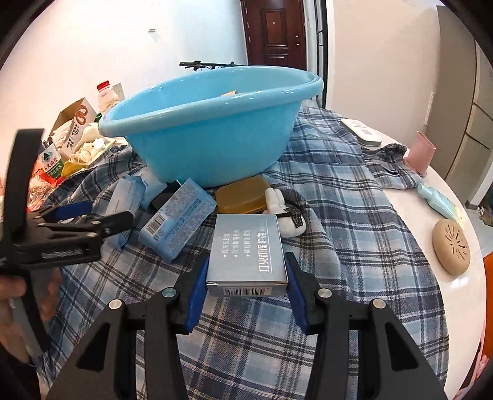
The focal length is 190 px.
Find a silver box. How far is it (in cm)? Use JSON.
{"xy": [246, 249], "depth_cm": 11.6}
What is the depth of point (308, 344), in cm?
11.1
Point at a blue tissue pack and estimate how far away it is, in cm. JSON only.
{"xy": [177, 217], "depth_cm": 17.0}
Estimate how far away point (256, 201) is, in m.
0.193
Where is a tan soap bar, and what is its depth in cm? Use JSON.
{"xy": [242, 195], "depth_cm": 20.0}
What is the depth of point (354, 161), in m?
0.235
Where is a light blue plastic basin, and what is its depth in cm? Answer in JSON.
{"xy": [213, 129], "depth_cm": 14.5}
